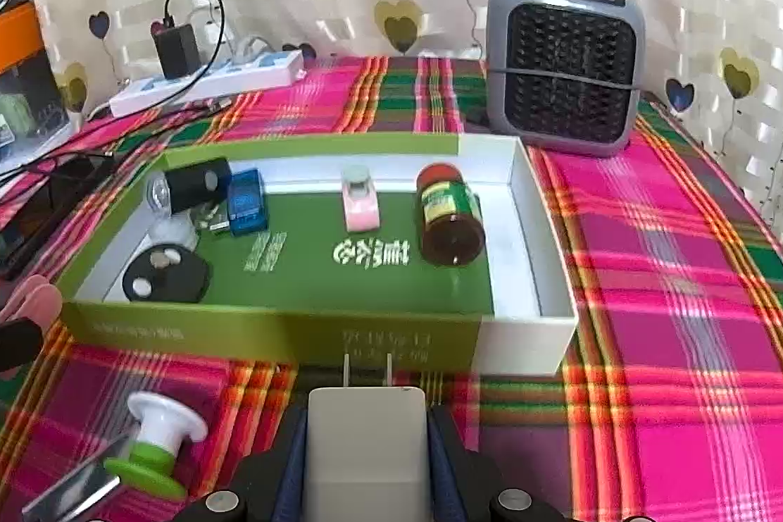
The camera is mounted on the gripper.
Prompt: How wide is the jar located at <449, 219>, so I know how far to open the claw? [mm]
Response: Looks like 31 mm.

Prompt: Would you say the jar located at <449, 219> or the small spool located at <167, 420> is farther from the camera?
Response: The jar, I'd say.

